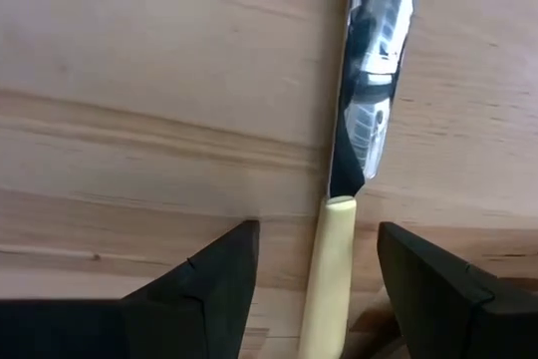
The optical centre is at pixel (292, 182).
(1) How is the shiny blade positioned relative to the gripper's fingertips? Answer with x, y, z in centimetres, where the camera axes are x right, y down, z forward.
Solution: [0.7, -5.1, -4.7]
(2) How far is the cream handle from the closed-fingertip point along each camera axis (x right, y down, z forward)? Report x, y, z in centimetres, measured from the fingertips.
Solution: [0.2, 3.4, 0.7]
